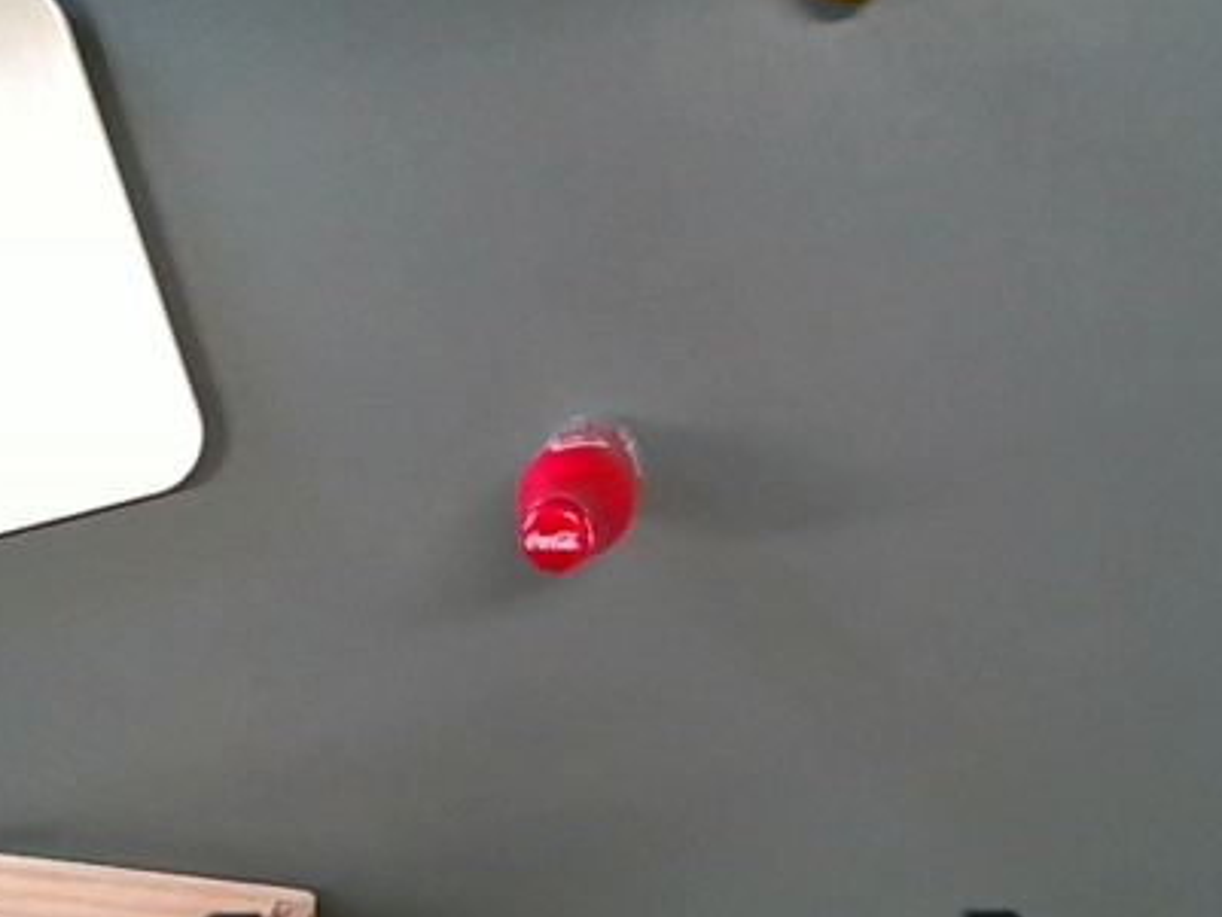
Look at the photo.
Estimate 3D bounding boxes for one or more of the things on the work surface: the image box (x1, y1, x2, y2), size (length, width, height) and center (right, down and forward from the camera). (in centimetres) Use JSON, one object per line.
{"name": "red Coca-Cola bottle", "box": [515, 417, 640, 573], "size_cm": [4.7, 4.3, 14.3], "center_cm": [-1.3, 1.1, 54.0]}

